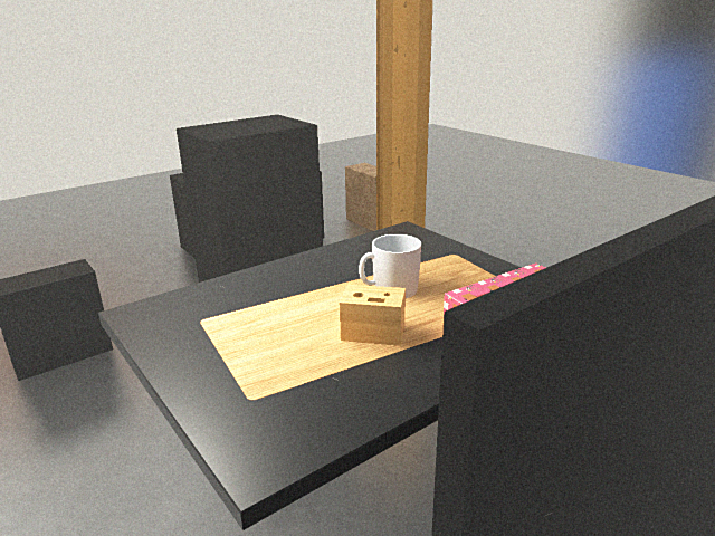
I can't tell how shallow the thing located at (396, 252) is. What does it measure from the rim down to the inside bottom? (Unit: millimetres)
97 millimeters
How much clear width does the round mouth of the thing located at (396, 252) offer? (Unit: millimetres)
87 millimeters
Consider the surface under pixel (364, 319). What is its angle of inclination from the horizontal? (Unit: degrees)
90 degrees
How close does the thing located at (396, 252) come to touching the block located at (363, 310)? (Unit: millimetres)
86 millimeters
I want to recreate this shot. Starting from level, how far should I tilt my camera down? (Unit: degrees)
25 degrees
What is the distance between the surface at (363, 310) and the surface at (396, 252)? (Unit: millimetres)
162 millimeters
